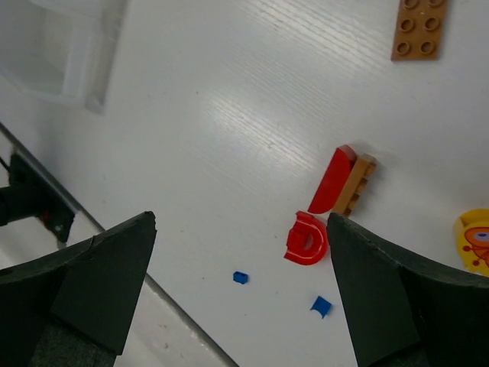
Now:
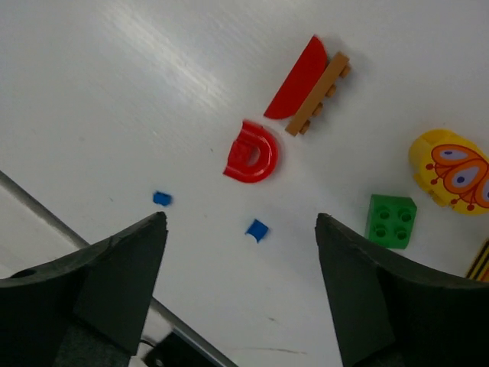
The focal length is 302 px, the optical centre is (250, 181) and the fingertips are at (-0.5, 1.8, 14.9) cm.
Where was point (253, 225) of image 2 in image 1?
[317, 302]
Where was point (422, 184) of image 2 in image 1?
[465, 265]
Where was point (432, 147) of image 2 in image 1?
[465, 230]
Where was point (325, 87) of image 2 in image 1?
[352, 185]
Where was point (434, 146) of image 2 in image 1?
[466, 229]
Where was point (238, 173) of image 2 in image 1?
[297, 256]
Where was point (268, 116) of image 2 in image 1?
[311, 212]
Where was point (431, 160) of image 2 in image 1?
[466, 242]
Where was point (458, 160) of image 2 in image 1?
out of view
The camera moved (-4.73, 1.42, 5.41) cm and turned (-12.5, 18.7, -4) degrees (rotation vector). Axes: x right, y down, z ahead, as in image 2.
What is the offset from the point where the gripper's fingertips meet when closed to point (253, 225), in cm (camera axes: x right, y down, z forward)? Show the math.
In image 1: (317, 302)
Lens distortion: small
Without the rotation = (317, 302) rotated by (12.5, -18.7, 4) degrees = (210, 230)
Parallax in x = 210 - 253 = -43 px
Pixels from centre = 210 - 250 = -40 px
Depth = (focal length * move right - pixels from centre * move ahead) / parallax = (302 * (-4.73) - (-40) * 5.41) / (-43) = (-1428.46 - (-216.4)) / (-43) = -1212.06 / (-43) = 28.2 cm
Right of the camera = (x - centre x) * depth / focal length = (253 - 250) * 28.2 / 302 = 0.3 cm
Down from the camera = (y - centre y) * depth / focal length = (225 - 181) * 28.2 / 302 = 4.1 cm
Offset = (right, down, depth) - fingertips = (0.3, 4.1, 28.2) - (-0.5, 1.8, 14.9) = (0.8, 2.3, 13.3) cm
Between the fingers? no
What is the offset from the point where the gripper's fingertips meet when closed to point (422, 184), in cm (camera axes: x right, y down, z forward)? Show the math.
In image 1: (465, 265)
Lens distortion: small
Without the rotation = (465, 265) rotated by (12.5, -18.7, 4) degrees = (333, 199)
Parallax in x = 333 - 422 = -89 px
Pixels from centre = 333 - 250 = 83 px
Depth = (focal length * move right - pixels from centre * move ahead) / parallax = (302 * (-4.73) - 83 * 5.41) / (-89) = (-1428.46 - 449.03) / (-89) = -1877.49 / (-89) = 21.1 cm
Right of the camera = (x - centre x) * depth / focal length = (422 - 250) * 21.1 / 302 = 12.0 cm
Down from the camera = (y - centre y) * depth / focal length = (184 - 181) * 21.1 / 302 = 0.2 cm
Offset = (right, down, depth) - fingertips = (12.0, 0.2, 21.1) - (-0.5, 1.8, 14.9) = (12.5, -1.6, 6.2) cm
Between the fingers? no
